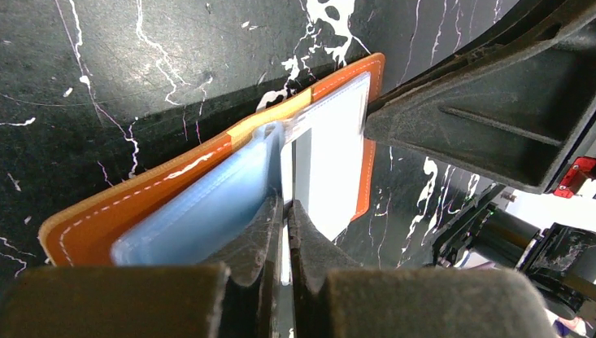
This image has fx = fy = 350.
[request] Which has the larger distance to the camera, the spot at (270, 205) or the spot at (157, 32)?
A) the spot at (157, 32)
B) the spot at (270, 205)
[reply] B
[request] What distance separates the spot at (336, 81) from the spot at (110, 94)?
A) 18.6 centimetres
B) 9.2 centimetres
C) 37.7 centimetres
[reply] B
[request] Find the distance between the spot at (576, 93) and the camera.
A) 13.7 centimetres
B) 9.1 centimetres
C) 4.0 centimetres
D) 6.0 centimetres
[reply] A
